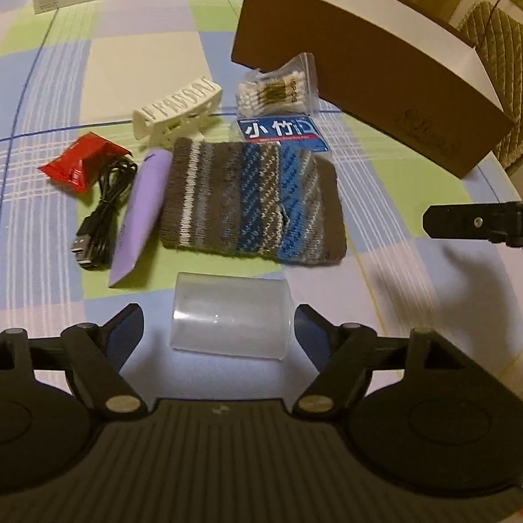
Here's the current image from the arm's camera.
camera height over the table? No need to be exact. 22 cm
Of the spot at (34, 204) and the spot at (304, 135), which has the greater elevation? The spot at (304, 135)
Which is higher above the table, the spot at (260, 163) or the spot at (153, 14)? The spot at (260, 163)
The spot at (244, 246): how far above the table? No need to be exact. 2 cm
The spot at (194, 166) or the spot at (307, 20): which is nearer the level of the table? The spot at (194, 166)
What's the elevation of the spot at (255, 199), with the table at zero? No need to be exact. 3 cm
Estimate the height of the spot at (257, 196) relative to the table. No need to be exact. 3 cm
